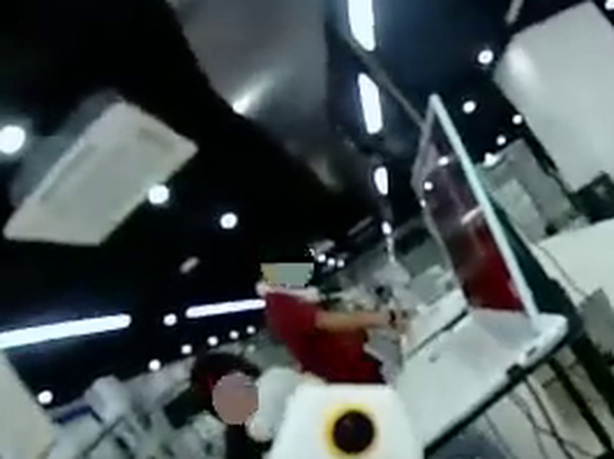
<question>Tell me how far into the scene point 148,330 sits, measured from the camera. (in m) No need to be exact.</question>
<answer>Somewhere near 5.43 meters.</answer>
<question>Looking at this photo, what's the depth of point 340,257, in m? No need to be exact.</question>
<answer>4.96 meters.</answer>
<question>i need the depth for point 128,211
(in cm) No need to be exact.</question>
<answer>309 centimeters, roughly.</answer>
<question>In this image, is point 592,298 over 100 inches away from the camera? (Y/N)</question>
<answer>N</answer>
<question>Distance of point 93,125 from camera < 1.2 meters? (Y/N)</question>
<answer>N</answer>
